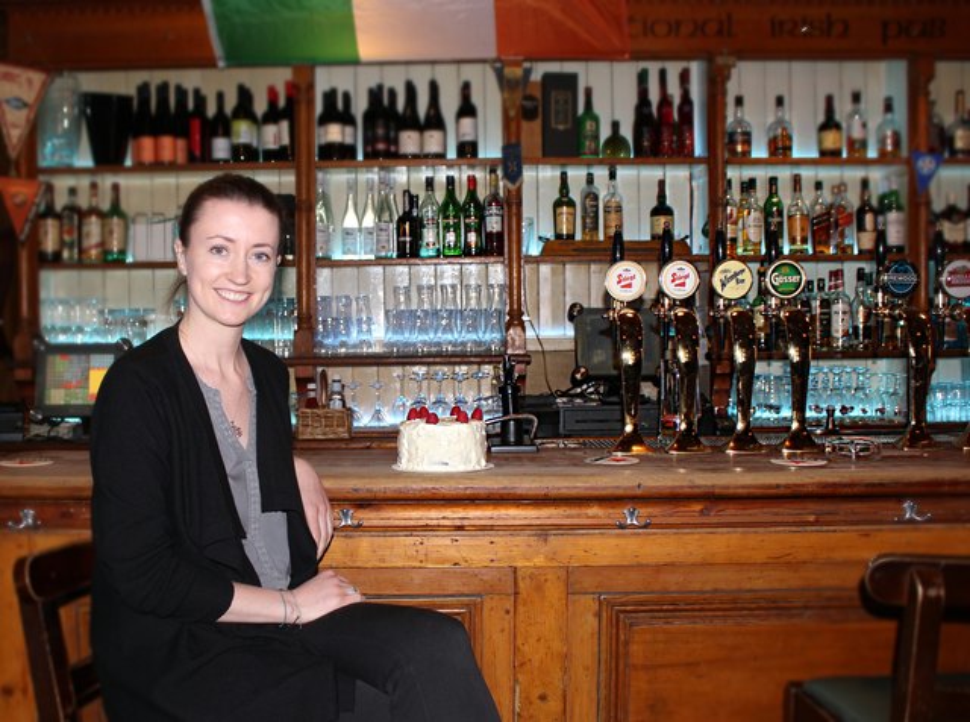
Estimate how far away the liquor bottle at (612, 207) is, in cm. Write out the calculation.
Opposite edges: (609, 167), (612, 238)
True span ≈ 31.8 cm
Span in the image = √((612 - 609)² + (238 - 167)²) = 71 px
Focal length ≈ 990 px
Distance from the camera = focal length · true span / span in the image = 990 · 31.8 / 71 = 443.4 cm
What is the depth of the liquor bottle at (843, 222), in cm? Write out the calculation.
Opposite edges: (843, 181), (842, 254)
True span ≈ 32.5 cm
Span in the image = √((843 - 842)² + (254 - 181)²) = 73 px
Distance from the camera = focal length · true span / span in the image = 990 · 32.5 / 73 = 440.8 cm
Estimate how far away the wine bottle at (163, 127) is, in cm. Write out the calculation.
Opposite edges: (162, 81), (166, 164)
True span ≈ 36.8 cm
Span in the image = √((166 - 162)² + (164 - 81)²) = 83 px
Distance from the camera = focal length · true span / span in the image = 990 · 36.8 / 83 = 438.9 cm
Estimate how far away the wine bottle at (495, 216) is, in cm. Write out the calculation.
Opposite edges: (493, 167), (495, 256)
True span ≈ 38.7 cm
Span in the image = √((495 - 493)² + (256 - 167)²) = 89 px
Distance from the camera = focal length · true span / span in the image = 990 · 38.7 / 89 = 430.5 cm
